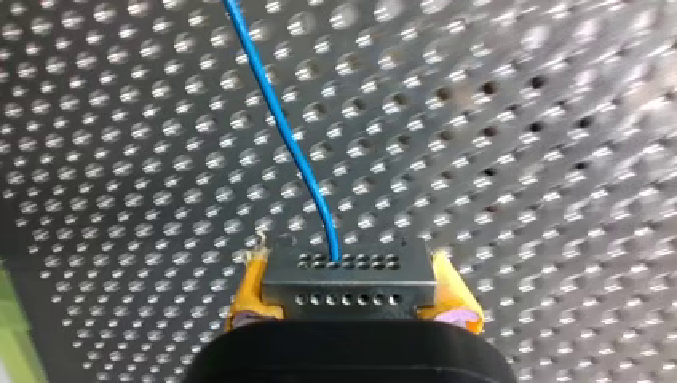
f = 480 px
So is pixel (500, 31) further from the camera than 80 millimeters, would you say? Yep
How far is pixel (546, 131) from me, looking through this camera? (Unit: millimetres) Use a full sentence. As far as I can tell, pixel (546, 131) is 216 millimeters from the camera.
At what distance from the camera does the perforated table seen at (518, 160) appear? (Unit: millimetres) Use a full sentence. The camera is separated from the perforated table seen at (518, 160) by 223 millimeters.
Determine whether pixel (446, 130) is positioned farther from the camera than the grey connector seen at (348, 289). Yep
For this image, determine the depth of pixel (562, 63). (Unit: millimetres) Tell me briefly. The camera is separated from pixel (562, 63) by 202 millimeters.
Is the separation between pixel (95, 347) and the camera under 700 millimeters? Yep
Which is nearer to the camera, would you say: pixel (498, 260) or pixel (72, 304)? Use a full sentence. Looking at pixel (498, 260) and pixel (72, 304), the camera sits closer to pixel (498, 260).
